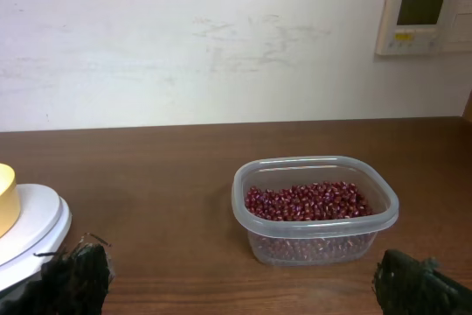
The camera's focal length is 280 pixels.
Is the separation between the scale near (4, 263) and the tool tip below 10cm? No.
